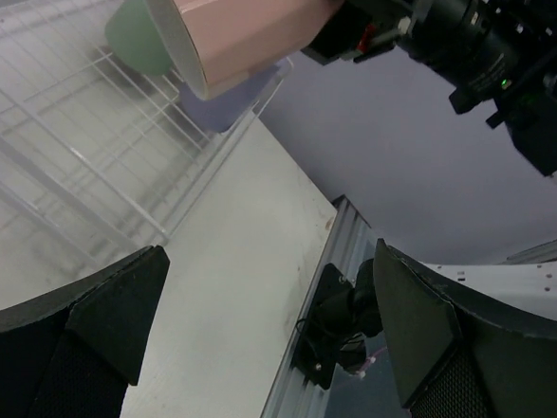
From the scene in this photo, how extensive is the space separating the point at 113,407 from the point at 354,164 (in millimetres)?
678

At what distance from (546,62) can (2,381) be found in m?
0.341

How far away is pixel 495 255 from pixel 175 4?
30.68 inches

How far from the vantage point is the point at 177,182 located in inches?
19.36

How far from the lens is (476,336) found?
2.91 inches

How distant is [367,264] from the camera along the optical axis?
19.93 inches

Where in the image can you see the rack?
(71, 160)

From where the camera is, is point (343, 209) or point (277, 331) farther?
point (343, 209)

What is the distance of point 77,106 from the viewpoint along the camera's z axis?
0.431m

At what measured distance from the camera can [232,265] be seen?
1.631 ft

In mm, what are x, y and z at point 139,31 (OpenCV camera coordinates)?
(-157, -201, 421)

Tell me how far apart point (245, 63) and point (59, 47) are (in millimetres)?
359

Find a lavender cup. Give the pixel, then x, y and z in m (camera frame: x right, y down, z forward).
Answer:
[231, 107], at (-0.061, -0.131, 0.478)

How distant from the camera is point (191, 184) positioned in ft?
1.645

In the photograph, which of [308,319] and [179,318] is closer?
[179,318]

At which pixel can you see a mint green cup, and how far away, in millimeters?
(130,35), 426 millimeters

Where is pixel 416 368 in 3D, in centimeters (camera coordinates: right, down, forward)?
(3.8, 4.4, 10.1)

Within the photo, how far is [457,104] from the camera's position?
0.315 meters

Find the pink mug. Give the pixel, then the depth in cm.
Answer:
(232,28), 19.2 cm

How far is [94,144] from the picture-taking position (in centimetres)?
42.6

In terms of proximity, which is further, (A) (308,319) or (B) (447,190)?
(B) (447,190)
